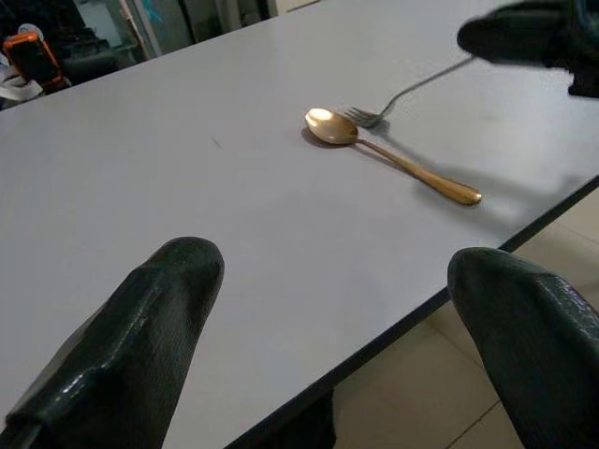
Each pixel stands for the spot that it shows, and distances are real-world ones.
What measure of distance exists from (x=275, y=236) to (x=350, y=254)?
5.3cm

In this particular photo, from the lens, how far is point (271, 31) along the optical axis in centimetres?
78.2

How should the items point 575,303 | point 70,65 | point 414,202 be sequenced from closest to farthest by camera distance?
point 575,303, point 414,202, point 70,65

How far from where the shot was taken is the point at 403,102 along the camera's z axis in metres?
0.359

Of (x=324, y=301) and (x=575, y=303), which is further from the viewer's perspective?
(x=324, y=301)

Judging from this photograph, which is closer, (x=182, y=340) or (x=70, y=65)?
(x=182, y=340)

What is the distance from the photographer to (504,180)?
25.7 cm

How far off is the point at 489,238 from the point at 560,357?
0.568ft

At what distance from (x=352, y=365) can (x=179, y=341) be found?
0.400 ft

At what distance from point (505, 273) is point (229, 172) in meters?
0.269

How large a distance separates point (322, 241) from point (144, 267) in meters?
0.170

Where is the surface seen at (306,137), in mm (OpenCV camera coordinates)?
(3, -80, 342)

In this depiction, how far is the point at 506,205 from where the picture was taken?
240 millimetres

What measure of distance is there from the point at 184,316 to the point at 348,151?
0.842ft

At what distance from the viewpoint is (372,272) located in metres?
0.215

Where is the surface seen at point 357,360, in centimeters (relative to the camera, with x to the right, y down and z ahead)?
(2.6, 6.4, 18.3)

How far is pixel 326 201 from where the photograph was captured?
0.270 m

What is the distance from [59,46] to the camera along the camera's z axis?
32.66 inches

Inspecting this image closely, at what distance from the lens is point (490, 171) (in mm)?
266

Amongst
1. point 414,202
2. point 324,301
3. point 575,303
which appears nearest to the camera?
point 575,303

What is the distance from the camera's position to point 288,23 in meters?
0.800

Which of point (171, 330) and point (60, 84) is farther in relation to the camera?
point (60, 84)

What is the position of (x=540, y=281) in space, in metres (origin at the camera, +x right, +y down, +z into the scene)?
(0.045, 0.010, 0.072)
